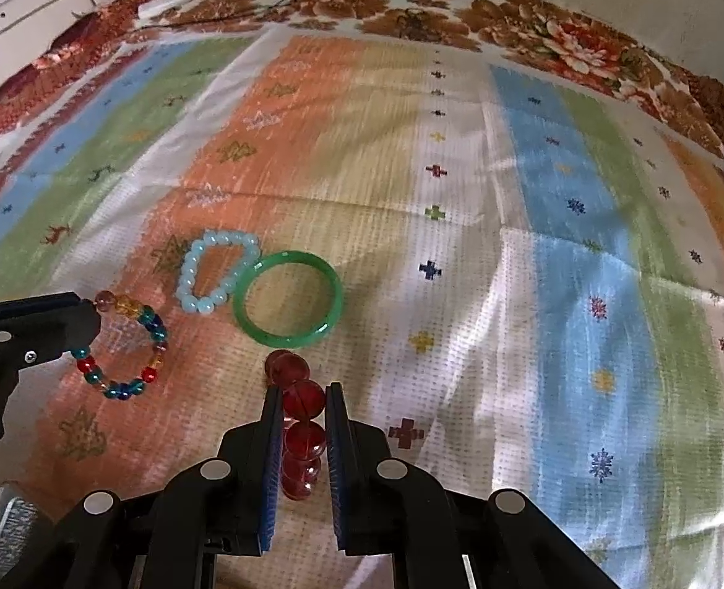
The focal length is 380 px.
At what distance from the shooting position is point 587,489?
0.599 ft

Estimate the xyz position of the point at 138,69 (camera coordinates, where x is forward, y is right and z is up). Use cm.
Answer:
(47.7, -35.9, 38.9)

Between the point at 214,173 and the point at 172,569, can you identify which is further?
the point at 214,173

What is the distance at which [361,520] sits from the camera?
6.6cm

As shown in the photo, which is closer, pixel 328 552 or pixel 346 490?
pixel 346 490

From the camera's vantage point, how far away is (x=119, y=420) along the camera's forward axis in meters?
0.188

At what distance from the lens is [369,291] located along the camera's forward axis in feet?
0.828

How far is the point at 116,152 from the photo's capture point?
33.7cm

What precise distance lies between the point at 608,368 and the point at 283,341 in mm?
229

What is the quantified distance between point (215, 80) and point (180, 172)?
0.677 feet

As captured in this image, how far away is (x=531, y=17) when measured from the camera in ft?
1.921

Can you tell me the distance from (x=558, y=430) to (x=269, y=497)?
0.658 feet

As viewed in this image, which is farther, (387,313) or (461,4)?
(461,4)

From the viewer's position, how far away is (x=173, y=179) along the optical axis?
31.2 centimetres

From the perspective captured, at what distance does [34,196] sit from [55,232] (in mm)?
99

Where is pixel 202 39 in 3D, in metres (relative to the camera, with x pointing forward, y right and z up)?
(0.535, -0.270, 0.470)

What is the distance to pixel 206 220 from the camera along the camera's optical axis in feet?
0.929

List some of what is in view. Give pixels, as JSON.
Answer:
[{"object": "multicolour bead bracelet", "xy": [126, 345]}]
